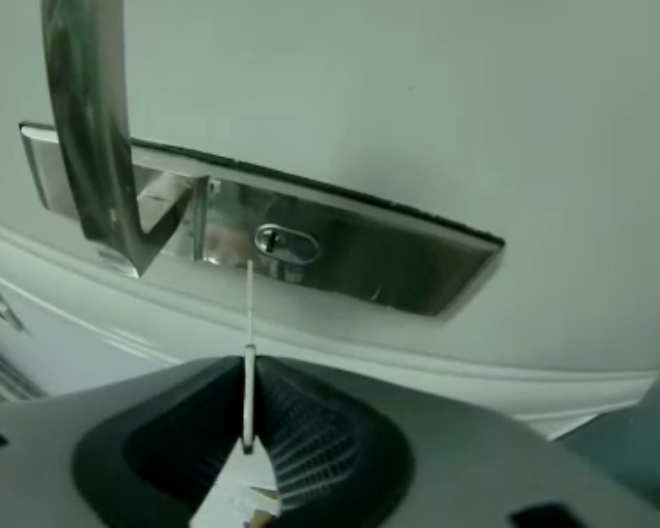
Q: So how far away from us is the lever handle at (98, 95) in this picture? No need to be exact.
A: 0.05 metres
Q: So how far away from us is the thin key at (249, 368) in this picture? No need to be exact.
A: 0.10 metres
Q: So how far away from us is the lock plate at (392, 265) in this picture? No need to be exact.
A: 0.16 metres
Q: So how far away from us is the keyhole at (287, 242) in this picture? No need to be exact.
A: 0.14 metres
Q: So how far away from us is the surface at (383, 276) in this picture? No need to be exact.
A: 0.16 metres
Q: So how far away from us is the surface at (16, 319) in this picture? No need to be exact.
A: 0.30 metres
